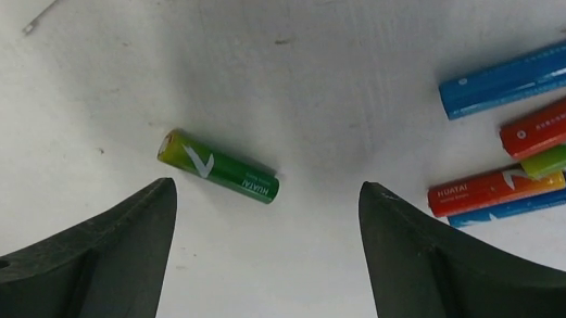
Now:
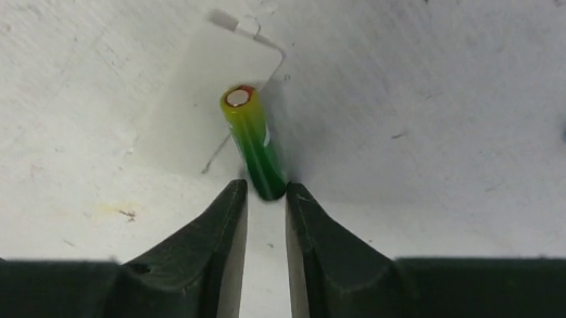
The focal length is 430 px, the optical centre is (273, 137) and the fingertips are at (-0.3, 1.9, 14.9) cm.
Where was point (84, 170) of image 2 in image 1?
out of view
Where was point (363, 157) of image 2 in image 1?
[239, 59]
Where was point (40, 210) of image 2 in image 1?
out of view
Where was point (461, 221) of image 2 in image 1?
[315, 156]
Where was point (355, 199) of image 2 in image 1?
[217, 107]
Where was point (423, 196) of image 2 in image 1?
[286, 120]
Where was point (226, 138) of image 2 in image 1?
out of view
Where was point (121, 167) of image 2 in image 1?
out of view
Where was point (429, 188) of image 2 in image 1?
[296, 112]
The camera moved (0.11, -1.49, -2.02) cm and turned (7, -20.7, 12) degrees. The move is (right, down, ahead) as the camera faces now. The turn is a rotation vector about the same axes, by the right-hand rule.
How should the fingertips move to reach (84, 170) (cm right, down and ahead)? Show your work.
In image 1: out of view, so can't triangulate
Depth by eye ≈ 16.1 cm
Right of the camera = (x − centre x) × depth / focal length = (84 − 273) × 16.1 / 430 = -7.1 cm
Down from the camera = (y − centre y) × depth / focal length = (170 − 137) × 16.1 / 430 = 1.2 cm
From the fingertips = (right, down, depth) − fingertips = (-7.1, 1.2, 16.1) − (-0.3, 1.9, 14.9) = (-6.8, -0.7, 1.2) cm
Between the fingers? no
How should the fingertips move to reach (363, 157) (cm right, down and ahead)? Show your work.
In image 1: (239, 59)
Lens distortion: small
Without the rotation = (239, 59) rotated by (-7, 20.7, -12) degrees = (386, 103)
Parallax in y = 103 − 157 = -54 px
Pixels from centre = 103 − 137 = -34 px
Depth = (focal length × move down − pixels from centre × move ahead) / parallax = (430 × (-1.49) − (-34) × (-2.02)) / (-54) = (-640.7 − 68.68) / (-54) = -709.38 / (-54) = 13.1 cm
Right of the camera = (x − centre x) × depth / focal length = (363 − 273) × 13.1 / 430 = 2.7 cm
Down from the camera = (y − centre y) × depth / focal length = (157 − 137) × 13.1 / 430 = 0.6 cm
From the fingertips = (right, down, depth) − fingertips = (2.7, 0.6, 13.1) − (-0.3, 1.9, 14.9) = (3.0, -1.3, -1.8) cm
Between the fingers? no
